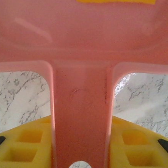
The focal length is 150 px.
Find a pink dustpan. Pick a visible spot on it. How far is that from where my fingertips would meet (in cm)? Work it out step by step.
Where the fingertips would meet: pixel (81, 122), depth ≈ 9.5 cm
Pink dustpan: pixel (80, 42), depth ≈ 9.5 cm
Ahead = object depth − fingertip depth = 9.5 − 9.5 = 0.0 cm
Right of the fingertips ≈ -0.1 cm
Down from the fingertips ≈ -5.1 cm
Straight-line distance = √(ahead² + right² + down²) = √(0.0² + (-0.1)² + (-5.1)²) = 5.1 cm
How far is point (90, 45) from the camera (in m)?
0.095
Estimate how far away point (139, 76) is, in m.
0.116
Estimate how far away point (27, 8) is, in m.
0.090
